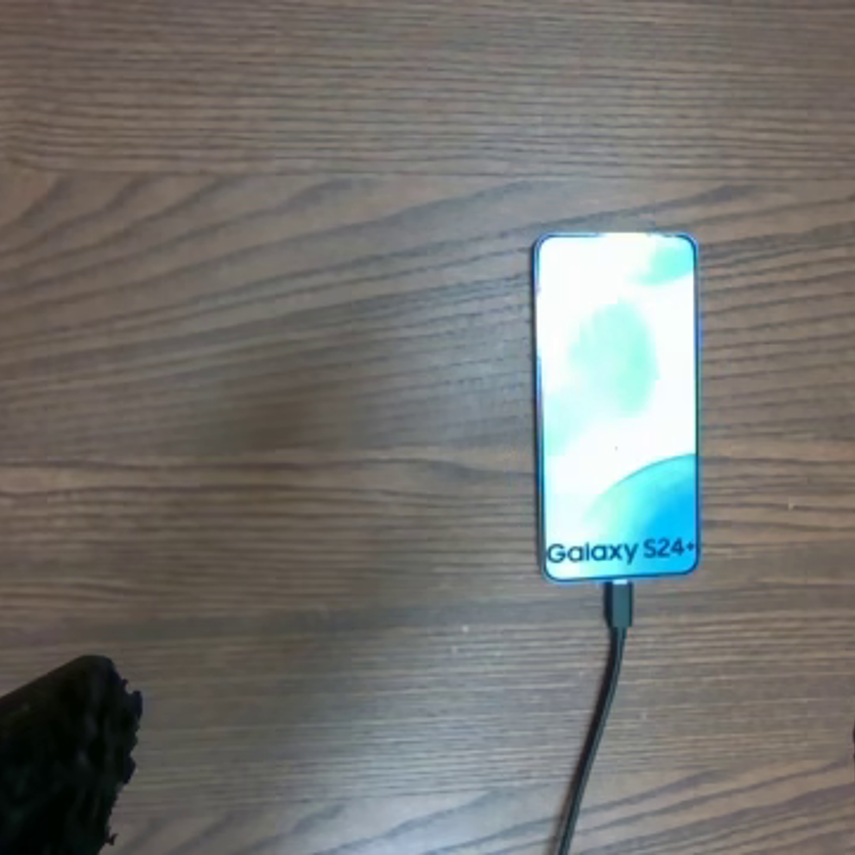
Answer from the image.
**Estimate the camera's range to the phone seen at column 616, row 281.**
It's 34.6 centimetres away.

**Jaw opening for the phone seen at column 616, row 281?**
Around 7.4 centimetres across.

